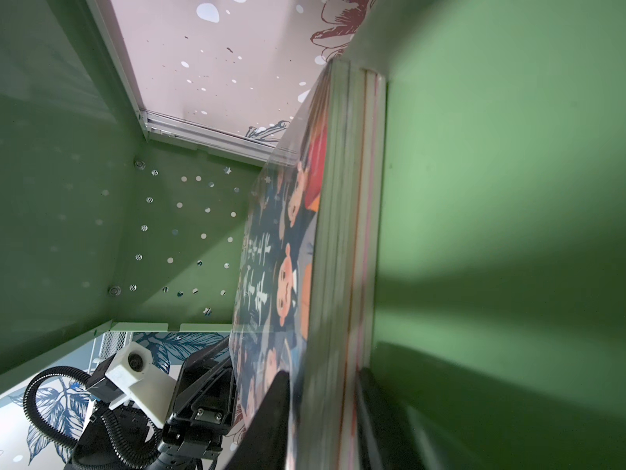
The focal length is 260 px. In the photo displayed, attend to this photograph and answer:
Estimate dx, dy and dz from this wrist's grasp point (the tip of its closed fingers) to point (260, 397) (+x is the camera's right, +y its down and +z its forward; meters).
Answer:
(-0.027, 0.023, 0.033)

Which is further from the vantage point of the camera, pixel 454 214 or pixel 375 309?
pixel 375 309

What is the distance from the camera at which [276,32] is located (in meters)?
0.395

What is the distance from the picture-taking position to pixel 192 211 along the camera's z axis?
314mm

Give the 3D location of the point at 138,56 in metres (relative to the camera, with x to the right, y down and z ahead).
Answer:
(-0.313, -0.302, 0.482)

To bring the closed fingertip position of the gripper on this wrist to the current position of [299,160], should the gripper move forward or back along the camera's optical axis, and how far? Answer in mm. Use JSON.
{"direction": "forward", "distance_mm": 19}

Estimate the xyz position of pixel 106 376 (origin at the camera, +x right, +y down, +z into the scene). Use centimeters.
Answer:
(-20.5, 13.1, 27.1)

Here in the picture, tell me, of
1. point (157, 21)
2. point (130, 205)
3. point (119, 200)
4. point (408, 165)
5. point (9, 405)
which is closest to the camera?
point (408, 165)

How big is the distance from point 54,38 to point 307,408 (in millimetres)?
195

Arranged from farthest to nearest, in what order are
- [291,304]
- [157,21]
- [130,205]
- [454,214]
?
[157,21]
[130,205]
[291,304]
[454,214]

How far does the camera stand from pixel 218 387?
30.2 centimetres

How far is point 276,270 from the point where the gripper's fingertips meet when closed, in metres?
0.059

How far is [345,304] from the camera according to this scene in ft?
0.311

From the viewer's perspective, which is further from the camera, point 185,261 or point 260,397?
point 185,261

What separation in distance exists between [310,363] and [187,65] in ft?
1.870

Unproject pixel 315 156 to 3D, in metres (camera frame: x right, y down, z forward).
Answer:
(0.001, -0.027, 0.097)

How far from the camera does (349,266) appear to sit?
0.096 m

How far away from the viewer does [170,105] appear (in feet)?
2.031

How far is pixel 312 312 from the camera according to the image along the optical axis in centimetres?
9.1

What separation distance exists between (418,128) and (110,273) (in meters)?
0.307

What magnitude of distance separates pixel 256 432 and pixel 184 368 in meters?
0.304

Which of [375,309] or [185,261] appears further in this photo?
[185,261]

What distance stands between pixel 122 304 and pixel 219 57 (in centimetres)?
40.0

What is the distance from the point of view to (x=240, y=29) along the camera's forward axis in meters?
0.398

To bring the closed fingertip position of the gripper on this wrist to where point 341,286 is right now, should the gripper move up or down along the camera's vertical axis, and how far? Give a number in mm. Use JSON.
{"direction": "up", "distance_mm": 32}

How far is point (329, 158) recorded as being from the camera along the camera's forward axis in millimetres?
89

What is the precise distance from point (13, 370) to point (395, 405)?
17.8 centimetres
